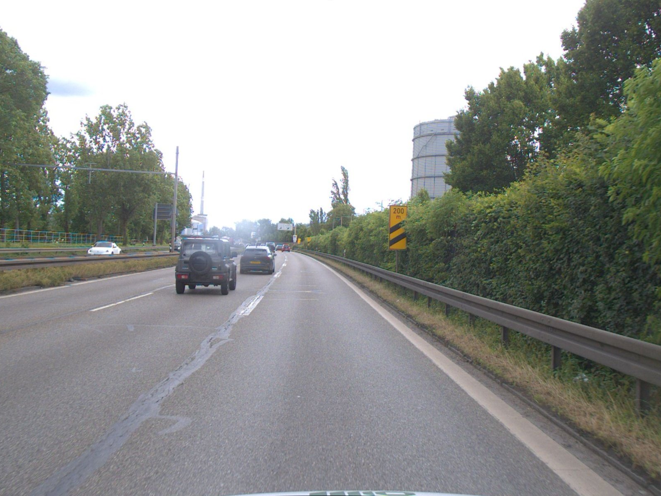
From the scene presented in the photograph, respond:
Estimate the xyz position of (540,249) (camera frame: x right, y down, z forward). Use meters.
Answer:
(3.28, 0.02, 10.41)

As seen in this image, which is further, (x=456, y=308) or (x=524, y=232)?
(x=456, y=308)

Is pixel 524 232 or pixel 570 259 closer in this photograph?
pixel 570 259

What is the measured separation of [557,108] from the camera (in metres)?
19.2

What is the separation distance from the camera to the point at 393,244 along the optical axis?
23.4 meters

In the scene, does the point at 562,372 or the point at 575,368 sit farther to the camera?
the point at 575,368

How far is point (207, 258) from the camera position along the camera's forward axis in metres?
19.7

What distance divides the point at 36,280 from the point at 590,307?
18.0 m

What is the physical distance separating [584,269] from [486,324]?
3.82 meters

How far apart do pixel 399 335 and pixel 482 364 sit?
133 inches

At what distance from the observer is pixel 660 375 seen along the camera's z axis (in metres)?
5.34

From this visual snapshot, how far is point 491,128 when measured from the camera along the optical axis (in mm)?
29766

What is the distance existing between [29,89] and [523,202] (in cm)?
4264

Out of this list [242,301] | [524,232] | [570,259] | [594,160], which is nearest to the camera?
[594,160]

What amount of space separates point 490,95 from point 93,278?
18.6m

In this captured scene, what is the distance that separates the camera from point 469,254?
15195mm

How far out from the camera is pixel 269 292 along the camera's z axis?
2255 centimetres

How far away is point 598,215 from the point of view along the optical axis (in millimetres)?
8093

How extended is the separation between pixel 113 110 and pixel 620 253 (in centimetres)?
7852

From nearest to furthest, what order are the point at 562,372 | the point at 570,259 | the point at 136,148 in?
the point at 562,372 < the point at 570,259 < the point at 136,148

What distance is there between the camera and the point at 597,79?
1707 cm

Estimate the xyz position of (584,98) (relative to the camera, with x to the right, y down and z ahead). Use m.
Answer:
(7.04, -3.93, 18.50)

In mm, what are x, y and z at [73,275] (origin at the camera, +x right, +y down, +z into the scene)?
(-9764, 1002, 25315)
